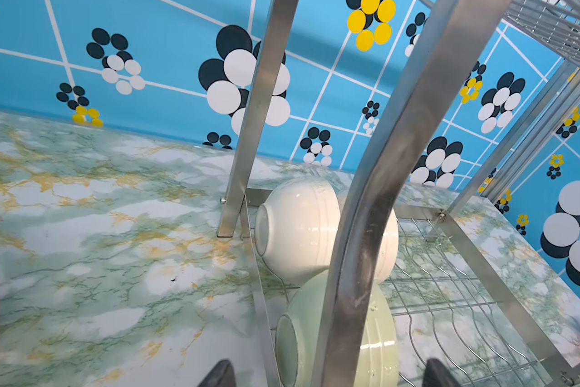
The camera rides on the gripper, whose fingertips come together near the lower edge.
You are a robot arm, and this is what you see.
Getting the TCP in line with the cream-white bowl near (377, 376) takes 0.039 m right and 0.112 m down.
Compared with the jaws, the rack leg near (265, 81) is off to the left.
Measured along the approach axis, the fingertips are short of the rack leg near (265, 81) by 0.248 m.
